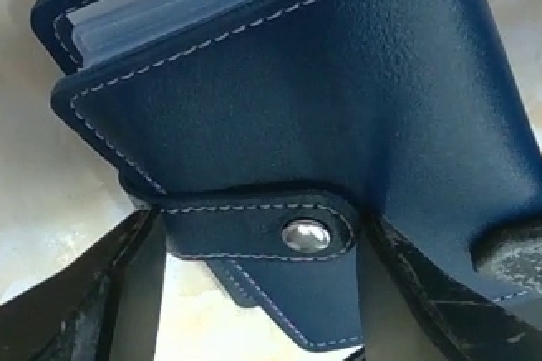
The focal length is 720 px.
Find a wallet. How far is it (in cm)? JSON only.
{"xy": [285, 88], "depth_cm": 11.9}
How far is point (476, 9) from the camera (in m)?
0.12
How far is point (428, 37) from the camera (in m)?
0.11
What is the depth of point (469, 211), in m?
0.14
